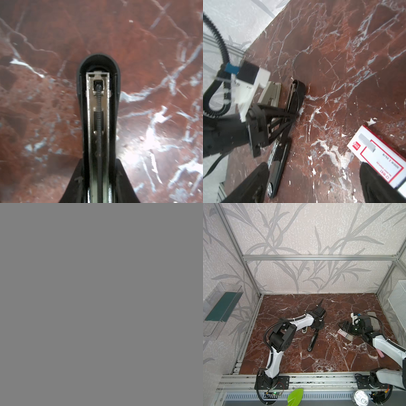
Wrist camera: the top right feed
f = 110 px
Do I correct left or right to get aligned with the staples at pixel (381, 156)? right
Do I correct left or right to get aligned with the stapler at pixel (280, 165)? left
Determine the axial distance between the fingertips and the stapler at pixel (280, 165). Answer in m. about 0.126 m
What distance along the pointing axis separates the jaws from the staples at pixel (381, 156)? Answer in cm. about 3.9 cm
